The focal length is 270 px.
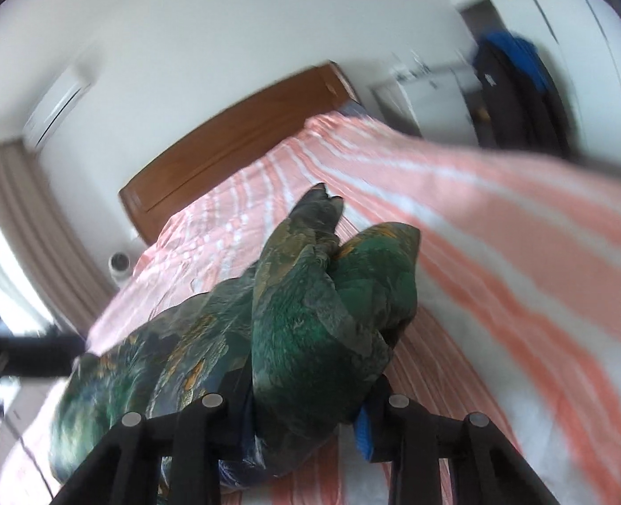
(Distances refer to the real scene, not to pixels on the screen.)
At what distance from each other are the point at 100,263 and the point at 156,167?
115.3cm

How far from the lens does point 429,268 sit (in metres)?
0.281

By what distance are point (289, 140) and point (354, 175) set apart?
1.050 meters

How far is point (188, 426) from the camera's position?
60 millimetres

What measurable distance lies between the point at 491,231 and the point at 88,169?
261.9 cm

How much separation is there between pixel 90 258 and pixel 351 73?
107.94 inches

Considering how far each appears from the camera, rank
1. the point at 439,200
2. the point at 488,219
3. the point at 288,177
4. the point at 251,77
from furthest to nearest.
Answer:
the point at 251,77 → the point at 288,177 → the point at 439,200 → the point at 488,219

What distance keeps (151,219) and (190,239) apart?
832mm

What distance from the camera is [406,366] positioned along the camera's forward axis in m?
0.193

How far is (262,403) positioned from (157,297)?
2.720 feet

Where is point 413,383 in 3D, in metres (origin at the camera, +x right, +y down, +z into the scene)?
(0.078, 0.095, 0.176)

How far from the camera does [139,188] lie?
1.732 m

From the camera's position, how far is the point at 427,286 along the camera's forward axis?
258 millimetres

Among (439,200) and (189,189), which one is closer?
(439,200)

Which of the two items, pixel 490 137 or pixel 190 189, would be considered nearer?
pixel 490 137

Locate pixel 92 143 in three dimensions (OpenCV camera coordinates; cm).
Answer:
(-178.9, -98.2, 160.7)

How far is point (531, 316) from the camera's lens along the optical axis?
0.156 meters

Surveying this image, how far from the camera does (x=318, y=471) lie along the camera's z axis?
0.446 feet

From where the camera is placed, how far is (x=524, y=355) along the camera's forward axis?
13.5 cm

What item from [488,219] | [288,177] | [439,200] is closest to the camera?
[488,219]

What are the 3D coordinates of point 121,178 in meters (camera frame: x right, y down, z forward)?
(-1.507, -0.650, 1.770)

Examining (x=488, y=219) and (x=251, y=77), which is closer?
(x=488, y=219)

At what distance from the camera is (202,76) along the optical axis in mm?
1584
